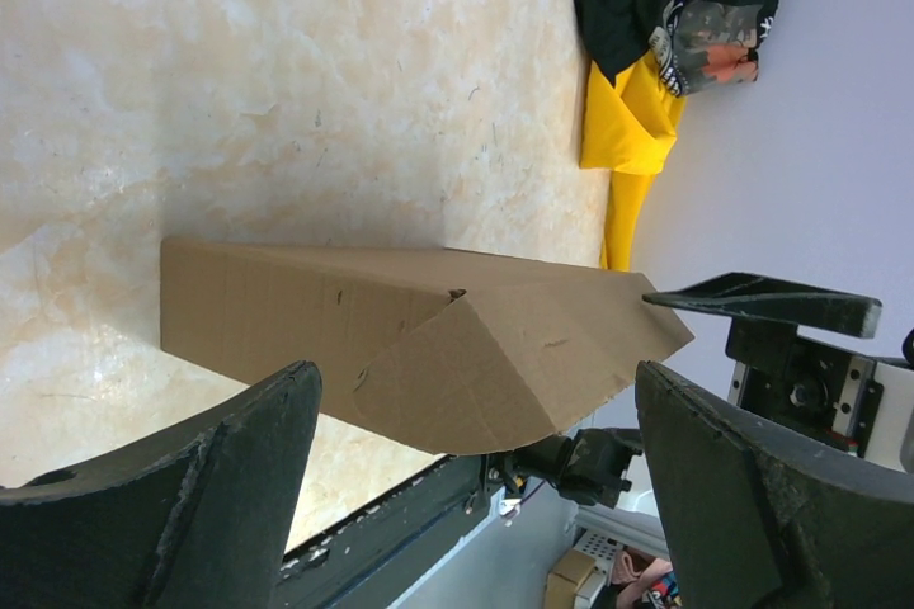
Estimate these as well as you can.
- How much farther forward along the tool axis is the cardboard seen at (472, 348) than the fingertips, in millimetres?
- 36 mm.
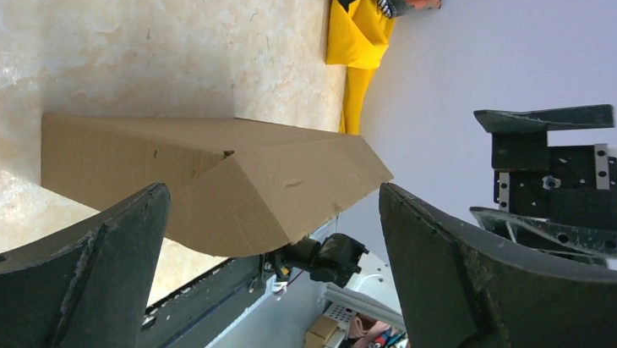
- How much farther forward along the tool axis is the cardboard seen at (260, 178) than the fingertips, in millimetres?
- 37 mm.
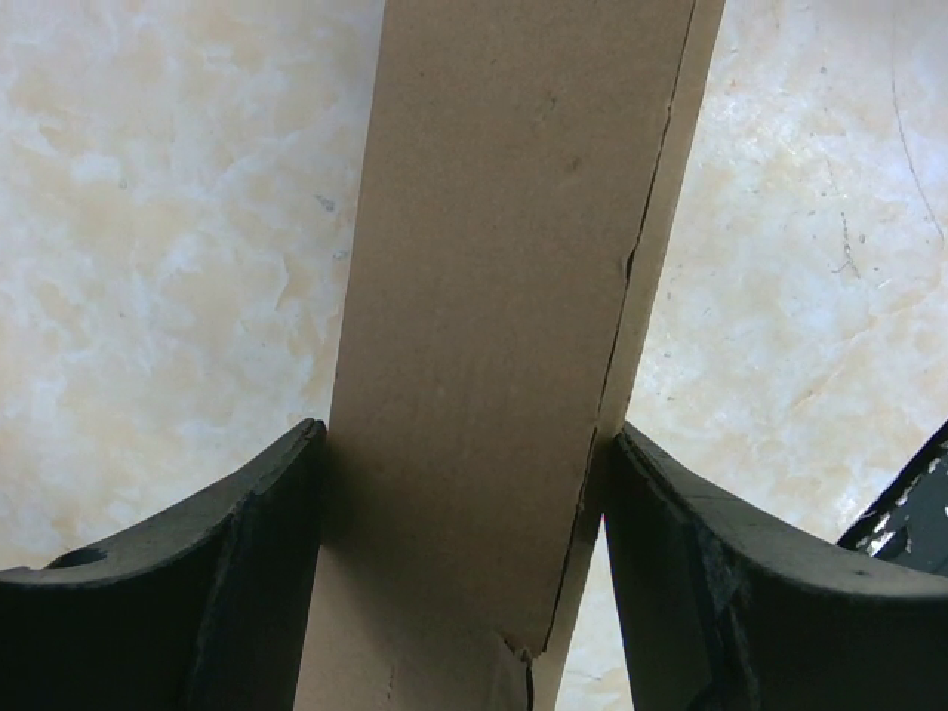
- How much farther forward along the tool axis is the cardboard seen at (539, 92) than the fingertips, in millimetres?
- 11 mm.
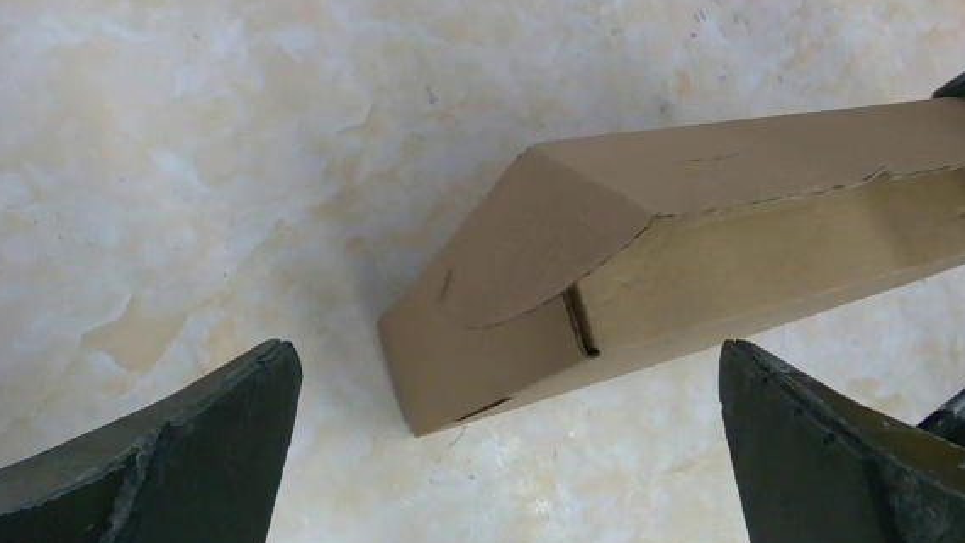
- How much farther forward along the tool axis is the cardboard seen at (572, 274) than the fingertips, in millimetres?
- 28 mm.
